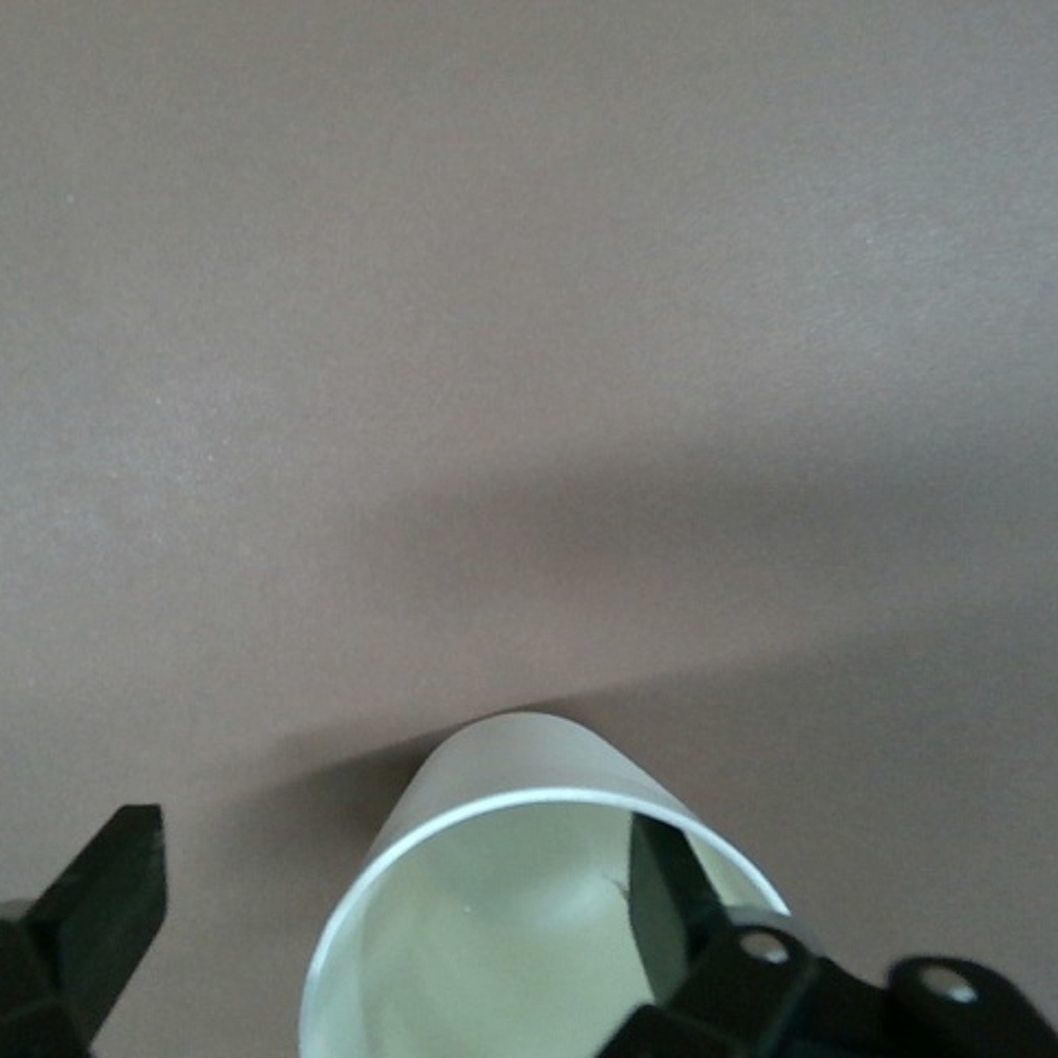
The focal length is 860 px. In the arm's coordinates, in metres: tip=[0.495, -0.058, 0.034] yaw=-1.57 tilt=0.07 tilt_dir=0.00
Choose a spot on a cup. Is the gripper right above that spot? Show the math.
Cup: pixel (479, 937)
Where the gripper would land: (407, 795)
Gap right in the image ≈ 0.017 m
Gap up in the image ≈ -0.033 m
Image right, in the arm's axes = (cos(yaw), sin(yaw)) = (cos(-1.57), sin(-1.57)) = (0.001, -1.000)
Image up, in the arm's axes = (-sin(yaw), cos(yaw)) = (1.000, 0.001)
Move = gap right · image right + gap up · image up = 0.017 · (0.001, -1.000) + (-0.033) · (1.000, 0.001) = (-0.033, -0.017) m
New position = tip + move = (0.495, -0.058) + (-0.033, -0.017) = (0.462, -0.075) m
Length of the move = √((-0.033)² + (-0.017)²) = 0.037 m
Lined up (within 0.02 m)? 0.037 ≥ 0.02, so no
